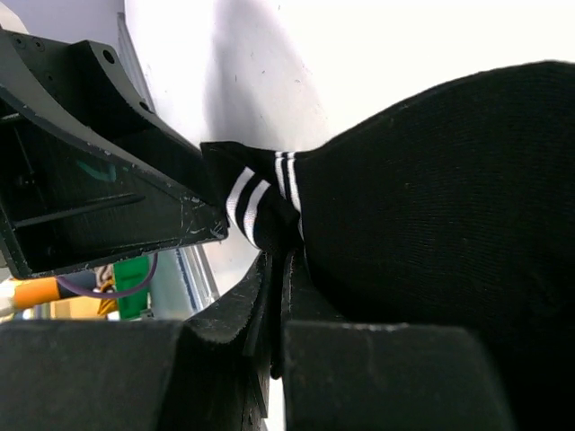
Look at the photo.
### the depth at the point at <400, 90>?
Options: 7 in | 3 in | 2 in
3 in

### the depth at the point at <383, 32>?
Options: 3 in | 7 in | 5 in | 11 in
3 in

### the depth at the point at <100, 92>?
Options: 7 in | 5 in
7 in

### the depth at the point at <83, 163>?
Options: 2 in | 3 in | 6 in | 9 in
6 in

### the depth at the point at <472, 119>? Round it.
3 in

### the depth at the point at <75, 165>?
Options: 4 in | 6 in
6 in

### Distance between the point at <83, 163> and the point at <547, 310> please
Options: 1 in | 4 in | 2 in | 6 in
6 in

